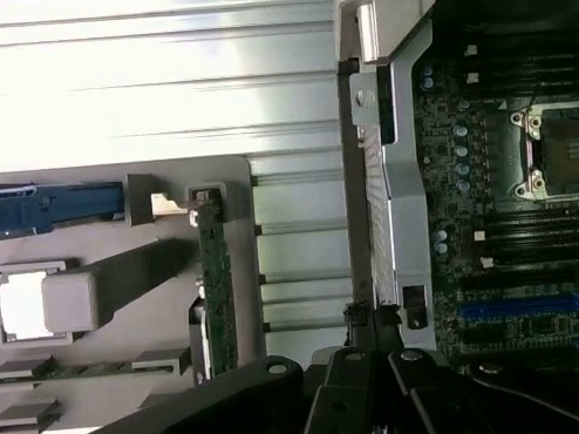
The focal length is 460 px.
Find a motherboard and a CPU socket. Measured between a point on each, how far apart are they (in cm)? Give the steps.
Motherboard: at (560, 251), depth: about 35.3 cm
CPU socket: at (577, 148), depth: about 35.2 cm
Difference in the image plane: about 8.0 cm
Depth difference = 35.3 - 35.2 = 0.1 cm
Total distance = sqrt(difference in the image plane^2 + depth difference^2) = sqrt(8.0^2 + 0.1^2) = 8.0 cm
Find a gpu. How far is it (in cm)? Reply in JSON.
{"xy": [215, 276], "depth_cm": 30.5}
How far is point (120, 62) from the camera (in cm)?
36.5
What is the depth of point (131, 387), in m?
0.365
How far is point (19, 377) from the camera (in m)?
0.342
